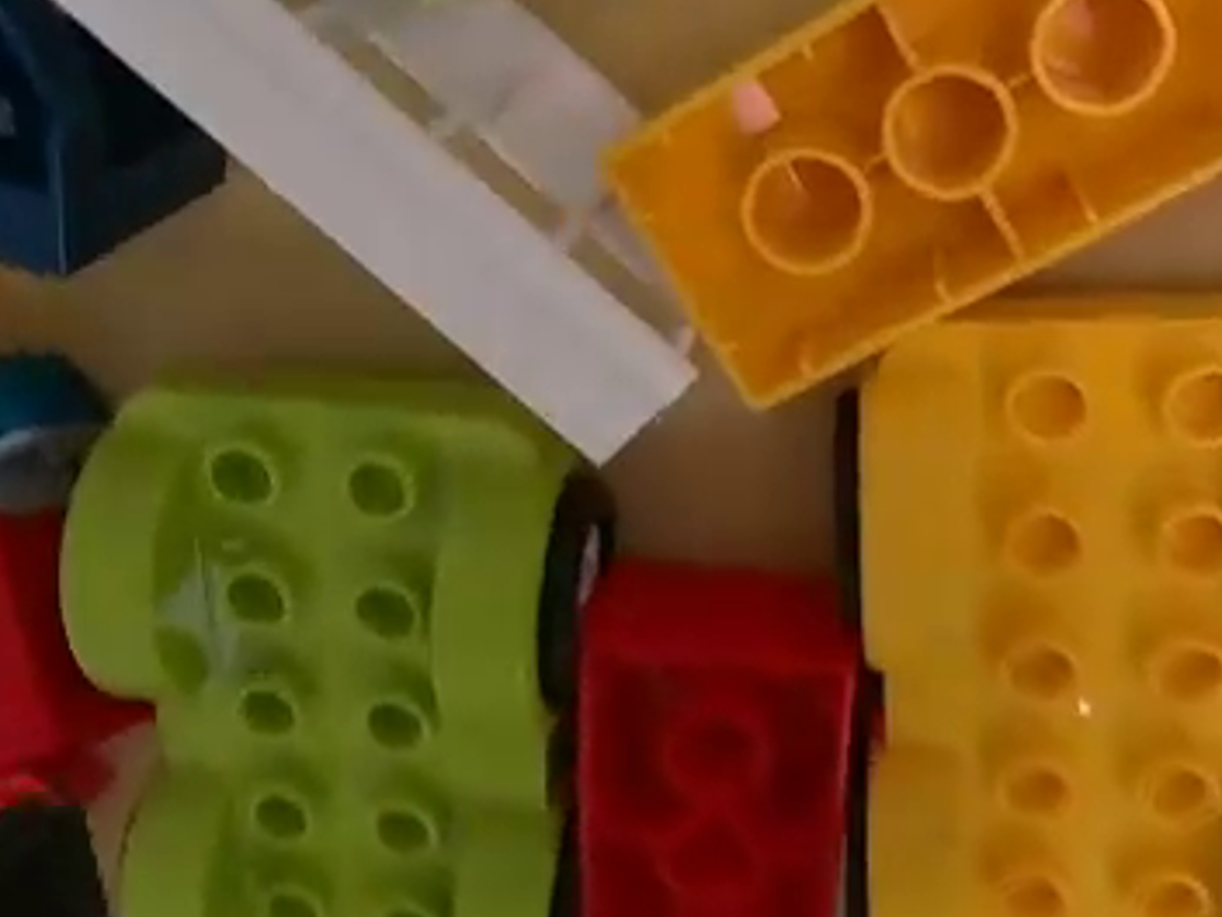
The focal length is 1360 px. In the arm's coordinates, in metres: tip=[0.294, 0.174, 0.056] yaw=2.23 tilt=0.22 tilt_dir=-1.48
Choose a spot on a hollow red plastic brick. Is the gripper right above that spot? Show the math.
Hollow red plastic brick: at (716, 672)
Where the gripper would land: (843, 520)
Offset right in the image ≈ -0.013 m
Offset up in the image ≈ -0.020 m
Image right, in the arm's axes = (cos(yaw), sin(yaw)) = (cos(2.23), sin(2.23)) = (-0.612, 0.790)
Image up, in the arm's axes = (-sin(yaw), cos(yaw)) = (-0.790, -0.612)
Move = offset right * image right + offset up * image up = -0.013 * (-0.612, 0.790) + (-0.020) * (-0.790, -0.612) = (0.024, 0.002) m
Target = tip + move = (0.294, 0.174) + (0.024, 0.002) = (0.318, 0.176) m
Length of the move = sqrt(0.024^2 + 0.002^2) = 0.024 m
Lined up (within 0.02 m)? 0.024 >= 0.02, so no
